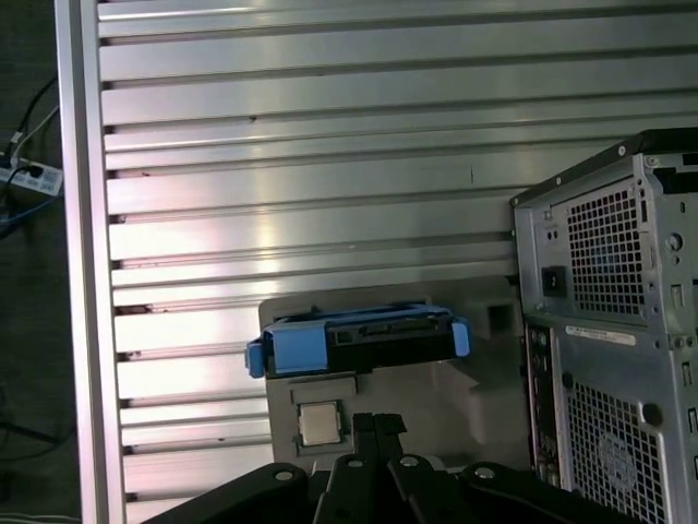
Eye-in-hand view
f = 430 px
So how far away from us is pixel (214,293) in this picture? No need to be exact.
38 cm.
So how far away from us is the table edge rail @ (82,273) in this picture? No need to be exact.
37 cm.
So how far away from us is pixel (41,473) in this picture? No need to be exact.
116 cm.
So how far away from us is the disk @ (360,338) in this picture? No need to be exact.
22 cm.
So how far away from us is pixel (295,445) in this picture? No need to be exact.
35 cm.
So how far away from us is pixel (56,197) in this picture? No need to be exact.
119 cm.
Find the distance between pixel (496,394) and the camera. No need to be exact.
23 cm.
